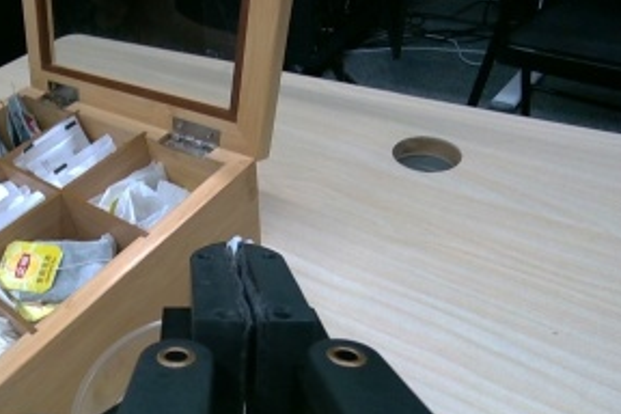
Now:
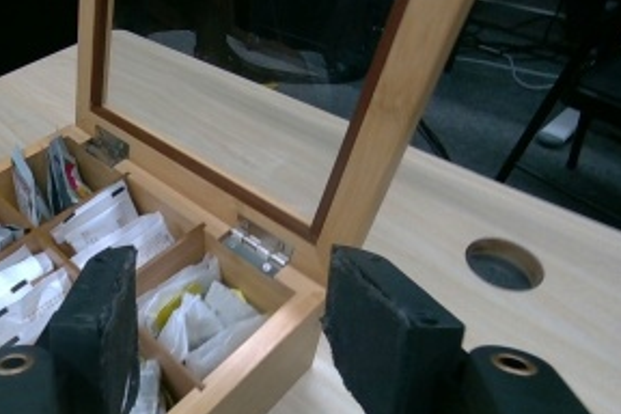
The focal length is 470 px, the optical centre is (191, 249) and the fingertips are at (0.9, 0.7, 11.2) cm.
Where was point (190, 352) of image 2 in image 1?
[139, 221]
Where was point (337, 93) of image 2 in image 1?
out of view
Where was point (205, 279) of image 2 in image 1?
[152, 177]
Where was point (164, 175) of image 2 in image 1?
[109, 105]
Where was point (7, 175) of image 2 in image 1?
out of view
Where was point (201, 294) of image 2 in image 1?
[149, 185]
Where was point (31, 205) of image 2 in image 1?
out of view
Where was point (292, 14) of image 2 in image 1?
out of view
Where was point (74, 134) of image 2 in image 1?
[30, 93]
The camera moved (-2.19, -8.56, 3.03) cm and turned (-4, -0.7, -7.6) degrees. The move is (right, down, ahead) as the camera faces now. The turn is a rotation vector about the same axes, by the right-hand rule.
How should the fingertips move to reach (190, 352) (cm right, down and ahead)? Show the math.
In image 1: (139, 221)
Lens distortion: small
Corrected for the turn = (139, 221) rotated by (4, 0.7, 7.6) degrees = (151, 182)
Disparity in y = 182 - 352 = -170 px
Pixels from centre = 182 - 249 = -67 px
Depth = (focal length * move down - pixels from centre * move ahead) / disparity = (470 * (-8.56) - (-67) * 3.03) / (-170) = (-4023.2 - (-203.01)) / (-170) = -3820.19 / (-170) = 22.5 cm
Right of the camera = (x - centre x) * depth / focal length = (190 - 191) * 22.5 / 470 = 0.0 cm
Down from the camera = (y - centre y) * depth / focal length = (352 - 249) * 22.5 / 470 = 4.9 cm
Offset = (right, down, depth) - fingertips = (0.0, 4.9, 22.5) - (0.9, 0.7, 11.2) = (-0.9, 4.2, 11.3) cm
Would closing now pinch that exact spot? no
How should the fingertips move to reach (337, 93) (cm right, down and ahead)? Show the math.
In image 1: out of view, so can't triangulate
Depth ~ 21.0 cm
Right of the camera = (x - centre x) * depth / focal length = (337 - 191) * 21.0 / 470 = 6.5 cm
Down from the camera = (y - centre y) * depth / focal length = (93 - 249) * 21.0 / 470 = -7.0 cm
Offset = (right, down, depth) - fingertips = (6.5, -7.0, 21.0) - (0.9, 0.7, 11.2) = (5.6, -7.7, 9.8) cm
Would closing now pinch that exact spot? no
